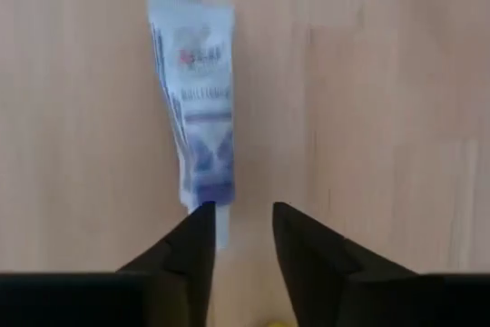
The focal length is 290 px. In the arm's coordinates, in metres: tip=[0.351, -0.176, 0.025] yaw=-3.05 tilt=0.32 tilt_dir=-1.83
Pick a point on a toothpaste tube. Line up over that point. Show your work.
Toothpaste tube: at (191, 25)
Spot straight below the gripper: (234, 204)
Offset right in the image: about -0.019 m
Offset up in the image: about 0.073 m
Image right, in the arm's axes = (cos(yaw), sin(yaw)) = (cos(-3.05), sin(-3.05)) = (-0.996, -0.091)
Image up, in the arm's axes = (-sin(yaw), cos(yaw)) = (0.091, -0.996)
Move = offset right * image right + offset up * image up = -0.019 * (-0.996, -0.091) + 0.073 * (0.091, -0.996) = (0.026, -0.071) m
Target = tip + move = (0.351, -0.176) + (0.026, -0.071) = (0.377, -0.247) m
Length of the move = sqrt(0.026^2 + (-0.071)^2) = 0.076 m
Lined up before the move (within 0.02 m)? 0.076 >= 0.02, so no
